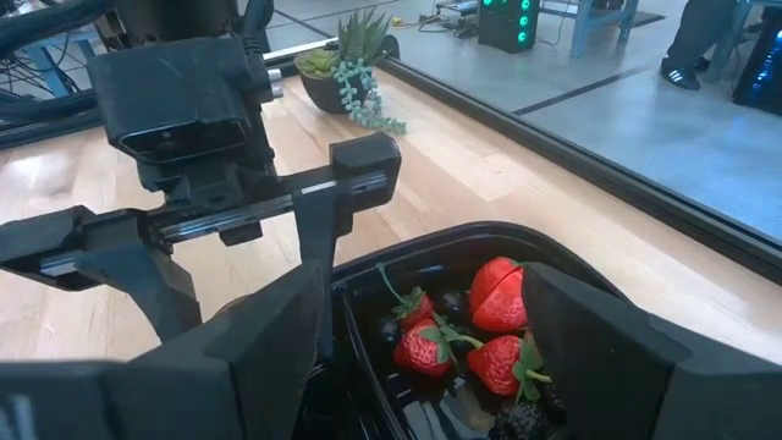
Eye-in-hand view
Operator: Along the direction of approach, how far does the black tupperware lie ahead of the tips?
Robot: 0.074 metres
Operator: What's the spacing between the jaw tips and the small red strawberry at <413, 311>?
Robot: 0.148 metres
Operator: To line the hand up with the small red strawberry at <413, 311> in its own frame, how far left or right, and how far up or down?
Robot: right: 0.005 metres / down: 0.088 metres
